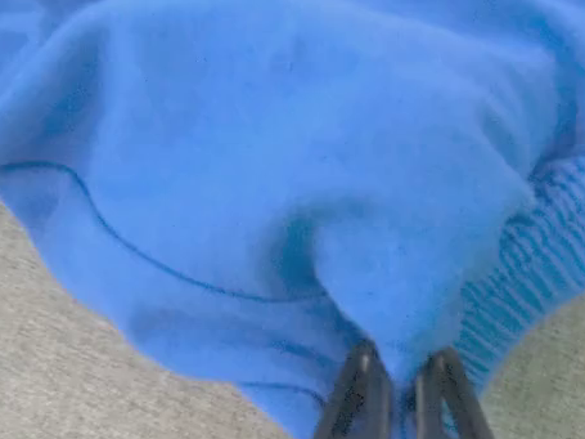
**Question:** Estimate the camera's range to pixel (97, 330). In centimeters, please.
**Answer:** It's about 17 centimeters away.

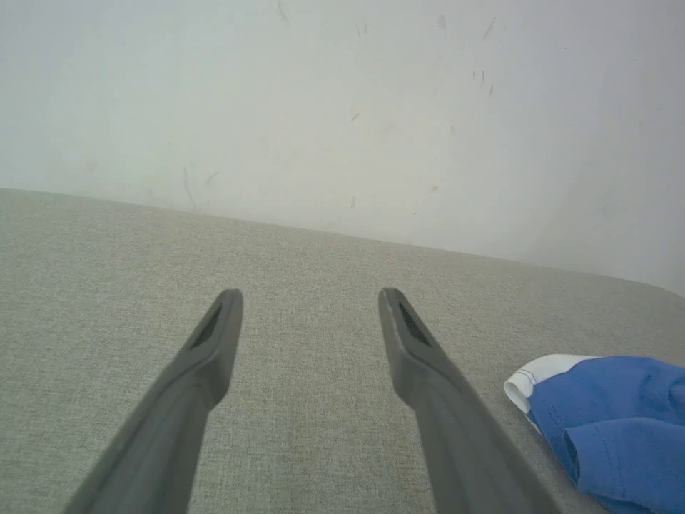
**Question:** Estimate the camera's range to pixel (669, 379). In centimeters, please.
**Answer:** It's about 21 centimeters away.

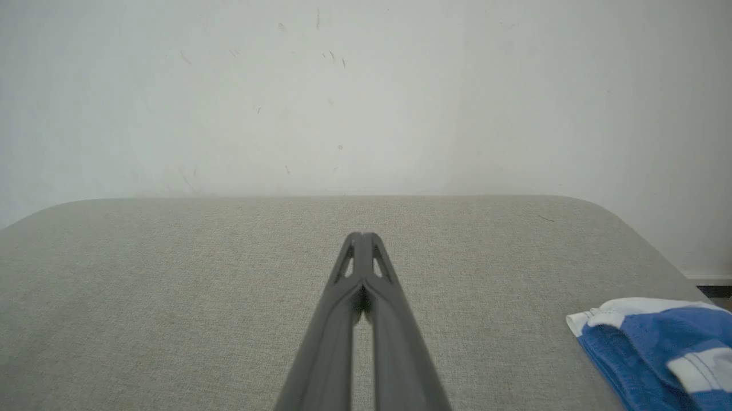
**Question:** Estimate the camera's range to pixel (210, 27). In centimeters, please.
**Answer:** It's about 48 centimeters away.

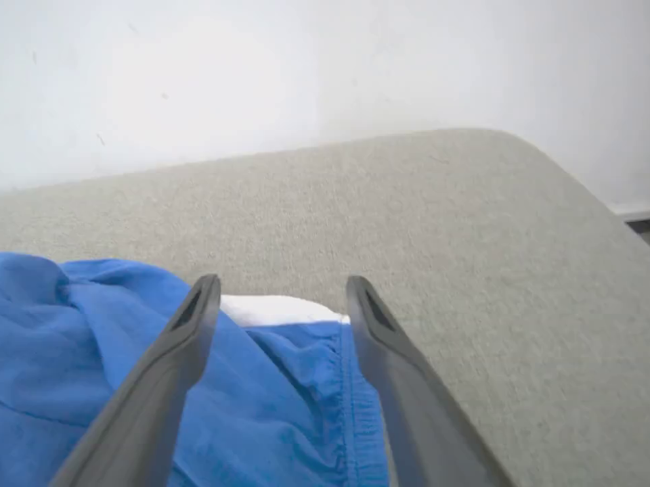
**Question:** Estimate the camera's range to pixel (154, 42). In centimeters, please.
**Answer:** It's about 40 centimeters away.

